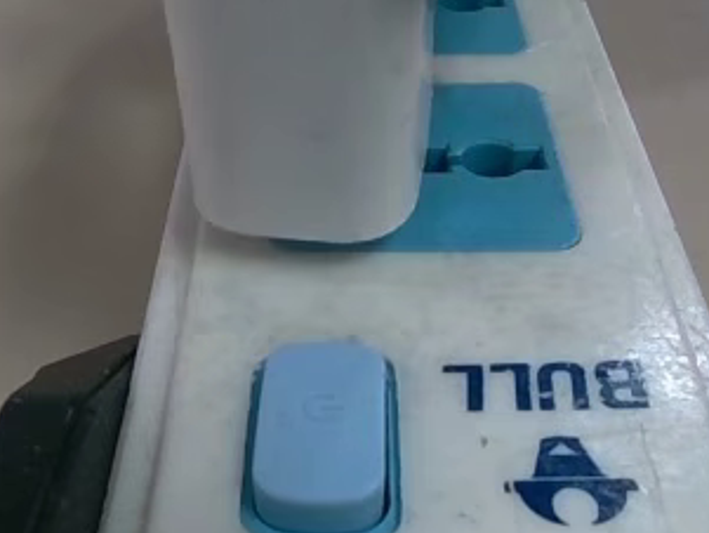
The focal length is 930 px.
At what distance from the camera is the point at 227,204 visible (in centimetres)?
9.5

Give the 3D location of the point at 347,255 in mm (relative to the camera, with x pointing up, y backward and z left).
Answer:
(1, -99, 1)

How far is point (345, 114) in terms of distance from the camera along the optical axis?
87 millimetres

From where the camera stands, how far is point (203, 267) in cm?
9.8

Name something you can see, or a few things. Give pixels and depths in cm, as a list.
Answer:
- power strip (514, 510): 7.7 cm
- blue switch (321, 437): 7.8 cm

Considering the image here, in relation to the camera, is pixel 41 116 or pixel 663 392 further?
pixel 41 116

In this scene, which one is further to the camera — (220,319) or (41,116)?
(41,116)

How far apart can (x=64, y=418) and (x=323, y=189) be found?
33 mm

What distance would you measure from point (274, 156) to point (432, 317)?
22mm

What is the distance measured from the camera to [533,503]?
77 millimetres

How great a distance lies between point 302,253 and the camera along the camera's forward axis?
9.9cm

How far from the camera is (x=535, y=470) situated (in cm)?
8.0

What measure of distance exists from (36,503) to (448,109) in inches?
2.91

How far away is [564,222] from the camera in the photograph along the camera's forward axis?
10.4 centimetres

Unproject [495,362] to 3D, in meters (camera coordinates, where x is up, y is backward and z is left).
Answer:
(-0.009, -0.089, -0.013)

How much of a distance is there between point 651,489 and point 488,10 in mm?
88

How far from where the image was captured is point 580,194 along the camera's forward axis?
109 mm

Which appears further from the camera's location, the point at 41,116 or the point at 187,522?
the point at 41,116
